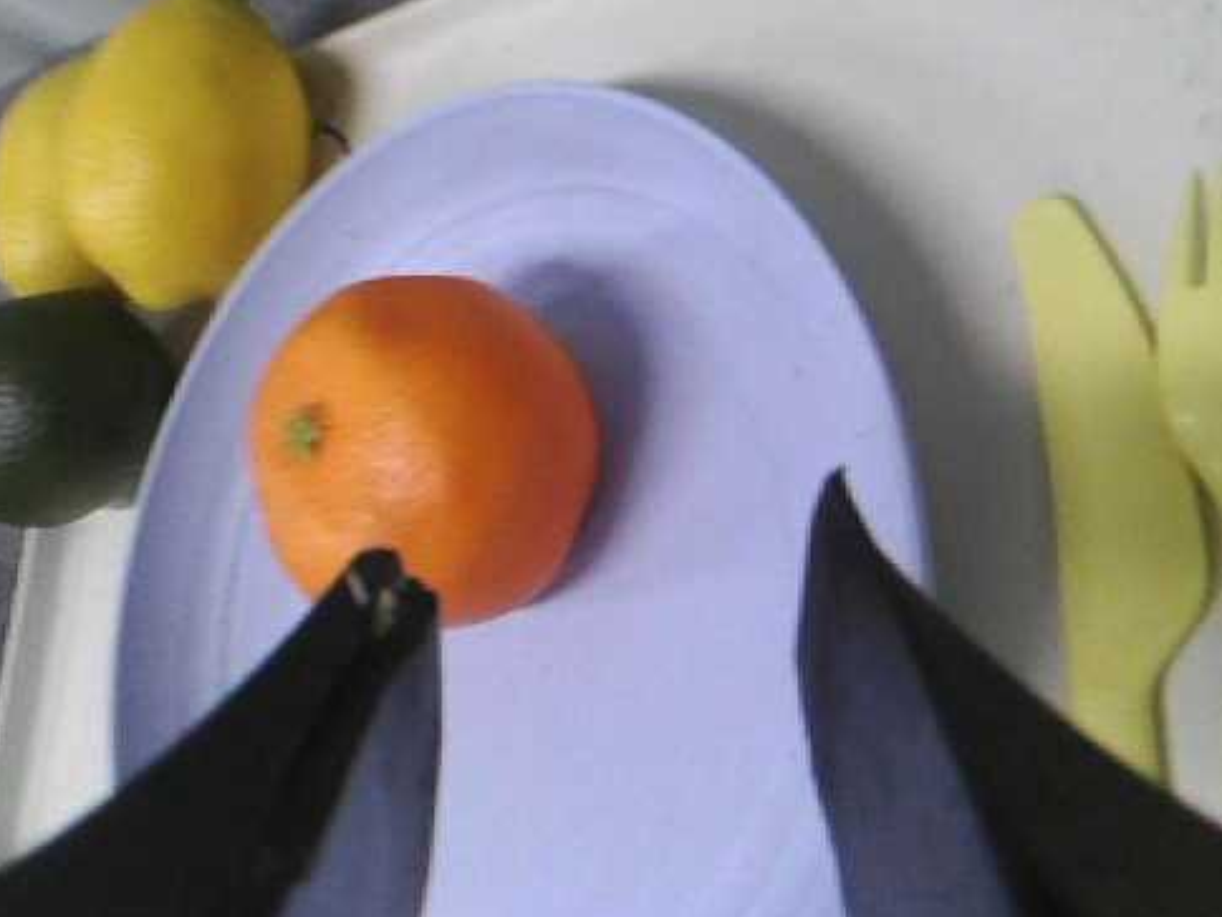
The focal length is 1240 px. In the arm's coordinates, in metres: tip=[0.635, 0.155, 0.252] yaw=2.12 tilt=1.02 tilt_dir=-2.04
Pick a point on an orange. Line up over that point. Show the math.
Orange: at (422, 420)
Going straight down, the gripper lands at: (1095, 734)
Error right in the picture ≈ -0.083 m
Error up in the picture ≈ 0.054 m
Picture right, in the arm's axes = (cos(yaw), sin(yaw)) = (cos(2.12), sin(2.12)) = (-0.522, 0.853)
Picture up, in the arm's axes = (-sin(yaw), cos(yaw)) = (-0.853, -0.522)
Move = error right × picture right + error up × picture up = -0.083 × (-0.522, 0.853) + 0.054 × (-0.853, -0.522) = (-0.003, -0.099) m
Target = tip + move = (0.635, 0.155) + (-0.003, -0.099) = (0.632, 0.056) m
Length of the move = √((-0.003)² + (-0.099)²) = 0.099 m
Lined up before moving (within 0.02 m)? 0.099 ≥ 0.02, so no
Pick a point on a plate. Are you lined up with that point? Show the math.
Plate: at (624, 738)
Going straight down, the gripper lands at: (1095, 734)
Error right in the picture ≈ -0.091 m
Error up in the picture ≈ 0.006 m
Picture right, in the arm's axes = (cos(yaw), sin(yaw)) = (cos(2.12), sin(2.12)) = (-0.522, 0.853)
Picture up, in the arm's axes = (-sin(yaw), cos(yaw)) = (-0.853, -0.522)
Move = error right × picture right + error up × picture up = -0.091 × (-0.522, 0.853) + 0.006 × (-0.853, -0.522) = (0.042, -0.081) m
Target = tip + move = (0.635, 0.155) + (0.042, -0.081) = (0.677, 0.074) m
Length of the move = √(0.042² + (-0.081)²) = 0.091 m
Lined up (within 0.02 m)? 0.091 ≥ 0.02, so no
